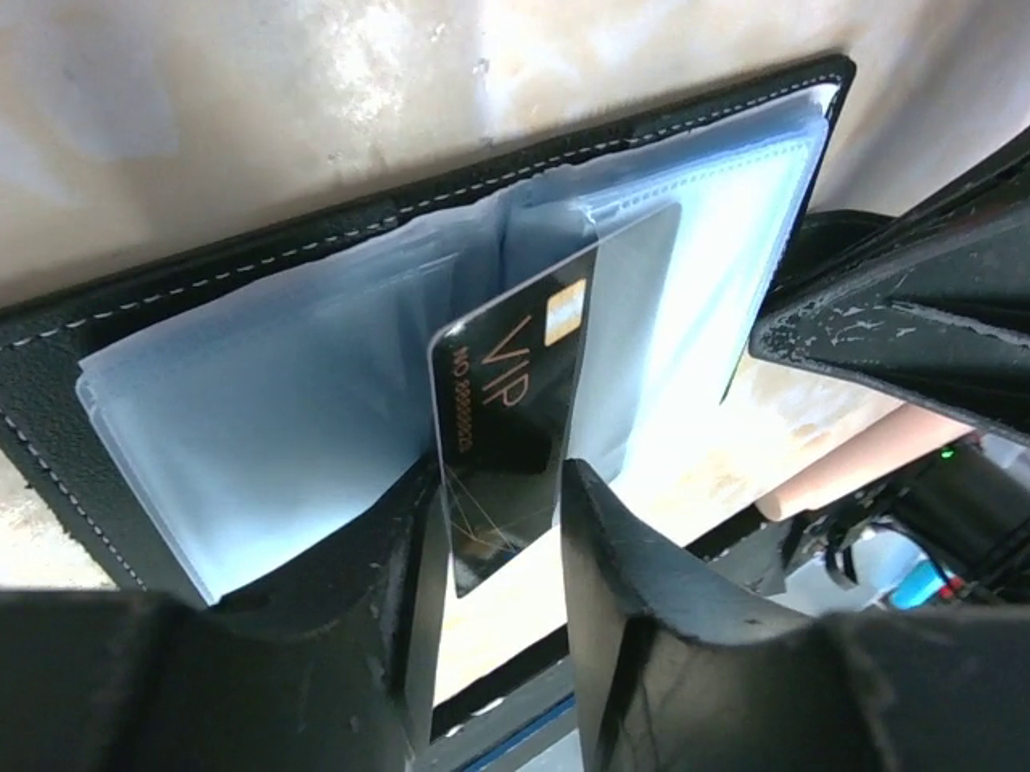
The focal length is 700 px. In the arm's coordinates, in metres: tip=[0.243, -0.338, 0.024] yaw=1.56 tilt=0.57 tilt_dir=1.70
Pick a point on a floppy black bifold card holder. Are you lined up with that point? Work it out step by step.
Floppy black bifold card holder: pixel (12, 353)
Spot straight below the gripper: (499, 476)
Error right in the image ~ -0.067 m
Error up in the image ~ 0.062 m
Image right, in the arm's axes = (cos(yaw), sin(yaw)) = (cos(1.56), sin(1.56)) = (0.011, 1.000)
Image up, in the arm's axes = (-sin(yaw), cos(yaw)) = (-1.000, 0.011)
Move = error right * image right + error up * image up = -0.067 * (0.011, 1.000) + 0.062 * (-1.000, 0.011) = (-0.063, -0.066) m
Goal = tip + move = (0.243, -0.338) + (-0.063, -0.066) = (0.180, -0.404) m
Length of the move = sqrt((-0.063)**2 + (-0.066)**2) = 0.091 m
Lined up (within 0.02 m)? 0.091 >= 0.02, so no
